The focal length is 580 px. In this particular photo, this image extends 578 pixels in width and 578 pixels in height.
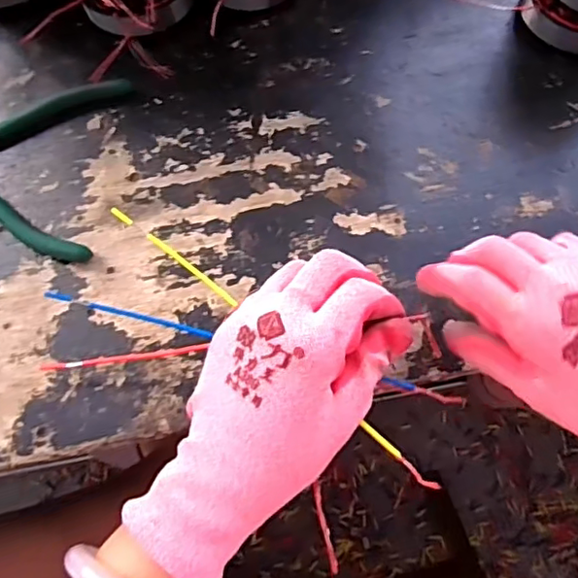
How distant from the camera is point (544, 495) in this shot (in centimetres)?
85.2

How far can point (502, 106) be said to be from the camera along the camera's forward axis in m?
0.397

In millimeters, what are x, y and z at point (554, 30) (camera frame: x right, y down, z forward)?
(194, -189, 381)

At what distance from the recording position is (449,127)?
394 millimetres

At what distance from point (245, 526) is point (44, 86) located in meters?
0.337

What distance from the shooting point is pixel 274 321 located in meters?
0.278

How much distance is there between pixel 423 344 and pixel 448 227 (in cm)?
7.8

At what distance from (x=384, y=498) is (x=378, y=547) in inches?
2.29

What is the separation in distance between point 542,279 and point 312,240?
15.5 cm

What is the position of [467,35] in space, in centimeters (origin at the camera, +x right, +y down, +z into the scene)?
(13.9, -19.7, 41.0)

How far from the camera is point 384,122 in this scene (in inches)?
15.69

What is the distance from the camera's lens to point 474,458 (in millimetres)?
868

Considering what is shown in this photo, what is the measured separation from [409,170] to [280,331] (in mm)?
175

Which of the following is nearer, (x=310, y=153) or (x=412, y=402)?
(x=310, y=153)

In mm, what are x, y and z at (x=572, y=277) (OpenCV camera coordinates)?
(133, -8, 265)

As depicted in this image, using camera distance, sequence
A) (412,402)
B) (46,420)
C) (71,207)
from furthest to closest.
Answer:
1. (412,402)
2. (71,207)
3. (46,420)

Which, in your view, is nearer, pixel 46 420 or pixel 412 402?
pixel 46 420

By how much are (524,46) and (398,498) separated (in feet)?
2.170

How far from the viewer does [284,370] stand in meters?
0.268

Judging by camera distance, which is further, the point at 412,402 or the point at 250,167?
the point at 412,402

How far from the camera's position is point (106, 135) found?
415 mm

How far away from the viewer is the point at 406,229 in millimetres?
376

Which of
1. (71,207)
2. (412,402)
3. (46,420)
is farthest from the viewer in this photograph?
(412,402)
